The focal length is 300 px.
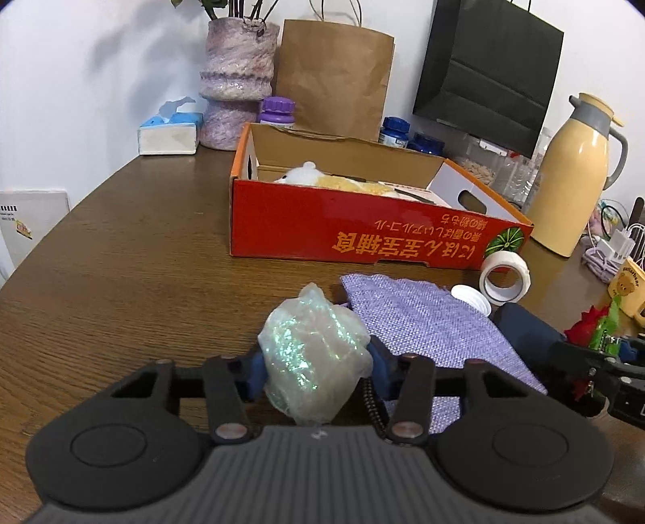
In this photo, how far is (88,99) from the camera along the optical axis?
17.94 inches

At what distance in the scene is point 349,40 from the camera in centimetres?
41.2

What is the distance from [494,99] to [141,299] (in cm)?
62.8

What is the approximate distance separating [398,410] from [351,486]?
0.03m

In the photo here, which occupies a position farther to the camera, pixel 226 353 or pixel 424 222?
pixel 424 222

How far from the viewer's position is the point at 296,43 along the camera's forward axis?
0.42 m

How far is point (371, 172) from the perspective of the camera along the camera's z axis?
45.5 centimetres

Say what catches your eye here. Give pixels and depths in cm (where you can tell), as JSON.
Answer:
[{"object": "purple cloth", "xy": [423, 318], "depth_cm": 18.6}, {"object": "red cardboard box", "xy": [363, 233], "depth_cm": 25.1}, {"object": "tissue box", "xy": [169, 133], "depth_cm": 40.9}, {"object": "white tape roll", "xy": [503, 277], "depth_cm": 31.5}, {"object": "brown table", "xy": [141, 282], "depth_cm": 20.2}, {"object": "white lid", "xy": [471, 296]}]

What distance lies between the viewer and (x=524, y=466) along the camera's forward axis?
0.04m

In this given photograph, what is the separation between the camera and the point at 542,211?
43.1 cm

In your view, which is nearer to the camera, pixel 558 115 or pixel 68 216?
pixel 68 216

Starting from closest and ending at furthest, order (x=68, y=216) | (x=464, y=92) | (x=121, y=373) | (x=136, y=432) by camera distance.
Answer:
(x=136, y=432) → (x=121, y=373) → (x=68, y=216) → (x=464, y=92)

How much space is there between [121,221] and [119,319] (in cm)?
14.2

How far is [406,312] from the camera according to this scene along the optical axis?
0.19m

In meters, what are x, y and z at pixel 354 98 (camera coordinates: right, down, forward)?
(0.061, -0.301, 0.472)

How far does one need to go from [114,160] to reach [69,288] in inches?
21.94

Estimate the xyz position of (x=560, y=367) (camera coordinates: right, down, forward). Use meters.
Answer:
(0.152, 0.062, 0.137)

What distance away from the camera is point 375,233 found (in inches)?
9.94
